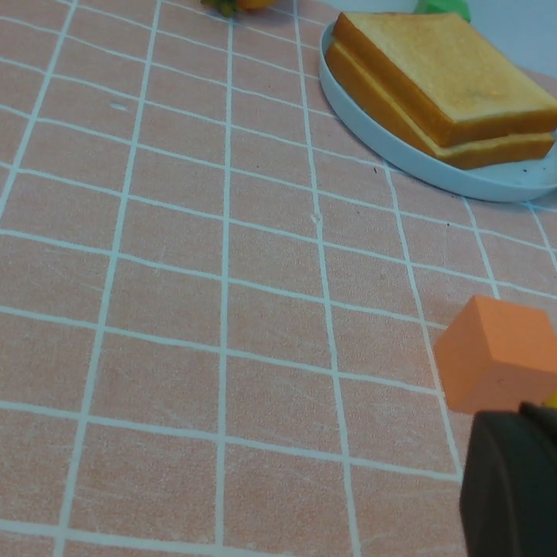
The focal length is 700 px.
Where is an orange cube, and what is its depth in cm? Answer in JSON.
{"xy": [497, 349], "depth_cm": 27.5}
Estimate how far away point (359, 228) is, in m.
0.359
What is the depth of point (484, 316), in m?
0.287
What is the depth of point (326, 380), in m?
0.284
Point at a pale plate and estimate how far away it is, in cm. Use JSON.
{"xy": [514, 180], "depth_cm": 43.8}
